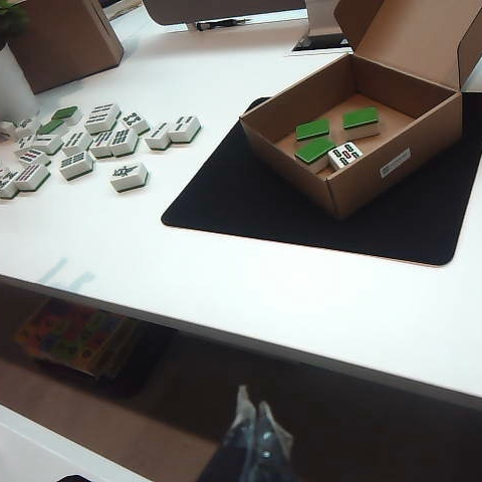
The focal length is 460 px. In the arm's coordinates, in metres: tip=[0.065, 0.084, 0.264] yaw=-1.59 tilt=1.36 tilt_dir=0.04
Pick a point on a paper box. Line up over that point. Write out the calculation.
Paper box: pixel (405, 160)
Where the gripper would land: below the image
Offset right in the image ≈ 0.064 m
Offset up in the image ≈ 0.380 m
Image right, in the arm's axes = (cos(yaw), sin(yaw)) = (cos(-1.59), sin(-1.59)) = (-0.019, -1.000)
Image up, in the arm's axes = (-sin(yaw), cos(yaw)) = (1.000, -0.019)
Move = offset right × image right + offset up × image up = 0.064 × (-0.019, -1.000) + 0.380 × (1.000, -0.019) = (0.379, -0.071) m
Target = tip + move = (0.065, 0.084) + (0.379, -0.071) = (0.444, 0.013) m
Distance to move = √(0.379² + (-0.071)²) = 0.386 m
Lined up before moving (within 0.02 m)? 0.386 ≥ 0.02, so no
